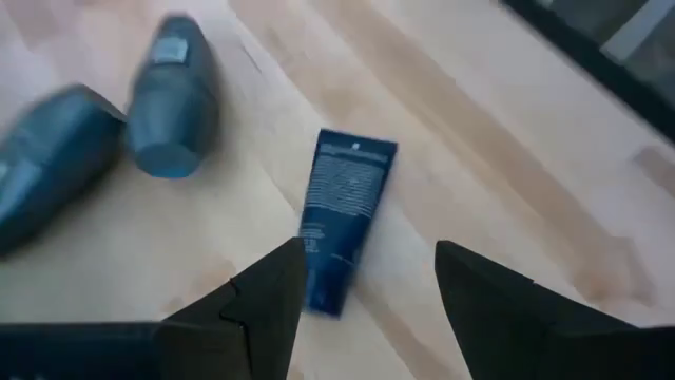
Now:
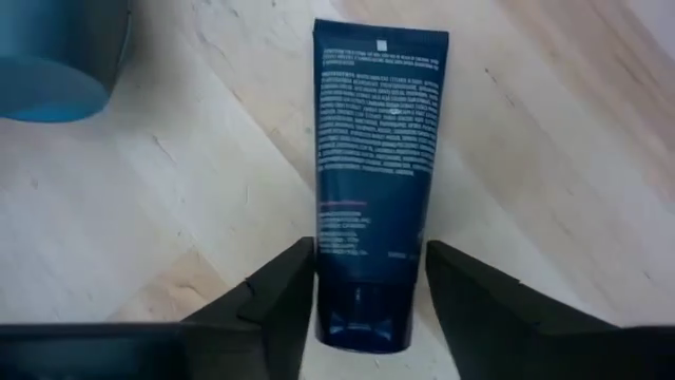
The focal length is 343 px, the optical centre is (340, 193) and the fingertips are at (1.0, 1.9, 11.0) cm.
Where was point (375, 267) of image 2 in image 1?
[323, 260]
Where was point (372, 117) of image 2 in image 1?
[340, 183]
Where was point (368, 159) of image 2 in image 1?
[333, 204]
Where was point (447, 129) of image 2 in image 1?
[392, 197]
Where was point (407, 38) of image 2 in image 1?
[371, 144]
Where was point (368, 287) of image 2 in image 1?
[319, 272]
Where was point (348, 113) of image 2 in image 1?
[327, 178]
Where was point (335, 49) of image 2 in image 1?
[328, 144]
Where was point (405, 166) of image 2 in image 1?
[354, 210]
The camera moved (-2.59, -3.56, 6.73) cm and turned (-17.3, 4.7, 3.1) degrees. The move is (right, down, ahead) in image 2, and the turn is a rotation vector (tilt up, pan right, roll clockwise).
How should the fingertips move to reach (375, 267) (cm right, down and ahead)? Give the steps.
In image 1: (323, 260)
Lens distortion: small
Corrected for the turn = (323, 260) rotated by (17.3, -4.7, -3.1) degrees = (296, 157)
Parallax in y = 157 − 267 = -110 px
Pixels from centre = 157 − 193 = -36 px
Depth = (focal length × move down − pixels from centre × move ahead) / parallax = (343 × (-3.56) − (-36) × 6.73) / (-110) = (-1221.08 − (-242.28)) / (-110) = -978.8 / (-110) = 8.9 cm
Right of the camera = (x − centre x) × depth / focal length = (375 − 340) × 8.9 / 343 = 0.9 cm
Down from the camera = (y − centre y) × depth / focal length = (267 − 193) × 8.9 / 343 = 1.9 cm
Offset = (right, down, depth) − fingertips = (0.9, 1.9, 8.9) − (1.0, 1.9, 11.0) = (-0.1, 0.0, -2.1) cm
Would closing now pinch that exact spot? yes
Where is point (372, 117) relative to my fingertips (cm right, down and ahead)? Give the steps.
In image 1: (340, 183)
Lens distortion: small
Corrected for the turn = (340, 183) rotated by (17.3, -4.7, -3.1) degrees = (307, 76)
Parallax in x = 307 − 372 = -65 px
Pixels from centre = 307 − 340 = -33 px
Depth = (focal length × move right − pixels from centre × move ahead) / parallax = (343 × (-2.59) − (-33) × 6.73) / (-65) = (-888.37 − (-222.09)) / (-65) = -666.28 / (-65) = 10.3 cm
Right of the camera = (x − centre x) × depth / focal length = (372 − 340) × 10.3 / 343 = 1.0 cm
Down from the camera = (y − centre y) × depth / focal length = (117 − 193) × 10.3 / 343 = -2.3 cm
Offset = (right, down, depth) − fingertips = (1.0, -2.3, 10.3) − (1.0, 1.9, 11.0) = (0.0, -4.2, -0.7) cm
Would closing now pinch that exact spot? no
